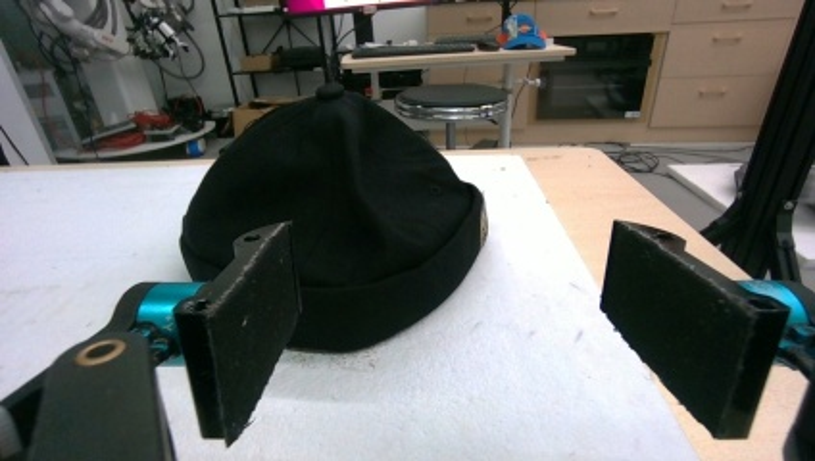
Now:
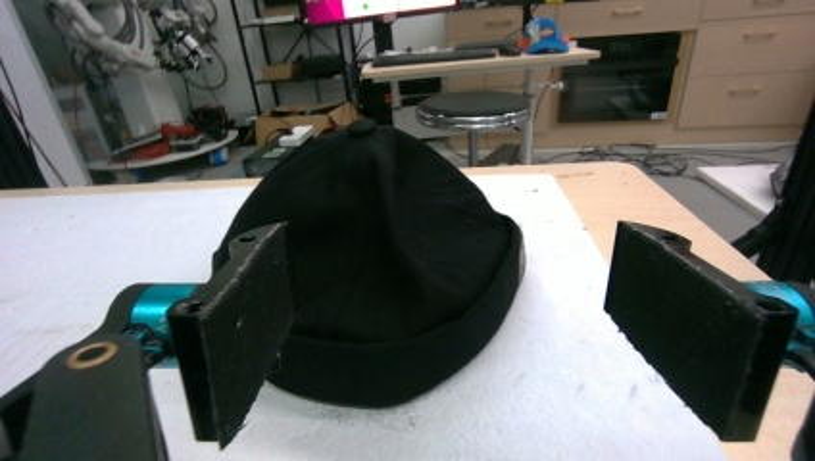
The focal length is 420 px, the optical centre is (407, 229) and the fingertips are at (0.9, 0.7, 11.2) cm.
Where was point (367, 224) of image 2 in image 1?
[333, 181]
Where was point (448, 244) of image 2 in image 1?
[412, 205]
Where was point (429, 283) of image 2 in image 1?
[391, 234]
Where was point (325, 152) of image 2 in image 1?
[294, 114]
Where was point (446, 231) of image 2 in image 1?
[412, 194]
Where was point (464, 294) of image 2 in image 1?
[424, 247]
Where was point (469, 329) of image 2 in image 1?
[429, 279]
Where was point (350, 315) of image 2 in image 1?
[314, 264]
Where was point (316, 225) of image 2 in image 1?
[283, 181]
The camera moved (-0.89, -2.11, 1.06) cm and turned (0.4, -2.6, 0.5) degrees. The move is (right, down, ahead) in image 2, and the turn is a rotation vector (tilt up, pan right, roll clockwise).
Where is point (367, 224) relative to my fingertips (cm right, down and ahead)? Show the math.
In image 1: (333, 181)
Lens distortion: small
Corrected for the turn = (333, 181) rotated by (-0.4, 2.6, -0.5) degrees = (352, 185)
Parallax in y = 185 - 224 = -39 px
Pixels from centre = 185 - 229 = -44 px
Depth = (focal length * move down - pixels from centre * move ahead) / parallax = (420 * (-2.11) - (-44) * 1.06) / (-39) = (-886.2 - (-46.64)) / (-39) = -839.56 / (-39) = 21.5 cm
Right of the camera = (x - centre x) * depth / focal length = (367 - 407) * 21.5 / 420 = -2.0 cm
Down from the camera = (y - centre y) * depth / focal length = (224 - 229) * 21.5 / 420 = -0.3 cm
From the fingertips = (right, down, depth) - fingertips = (-2.0, -0.3, 21.5) - (0.9, 0.7, 11.2) = (-2.9, -1.0, 10.3) cm
Between the fingers? no
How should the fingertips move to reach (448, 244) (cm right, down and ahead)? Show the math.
In image 1: (412, 205)
Lens distortion: small
Corrected for the turn = (412, 205) rotated by (-0.4, 2.6, -0.5) degrees = (431, 208)
Parallax in y = 208 - 244 = -36 px
Pixels from centre = 208 - 229 = -21 px
Depth = (focal length * move down - pixels from centre * move ahead) / parallax = (420 * (-2.11) - (-21) * 1.06) / (-36) = (-886.2 - (-22.26)) / (-36) = -863.94 / (-36) = 24.0 cm
Right of the camera = (x - centre x) * depth / focal length = (448 - 407) * 24.0 / 420 = 2.3 cm
Down from the camera = (y - centre y) * depth / focal length = (244 - 229) * 24.0 / 420 = 0.9 cm
From the fingertips = (right, down, depth) - fingertips = (2.3, 0.9, 24.0) - (0.9, 0.7, 11.2) = (1.4, 0.2, 12.8) cm
Between the fingers? no
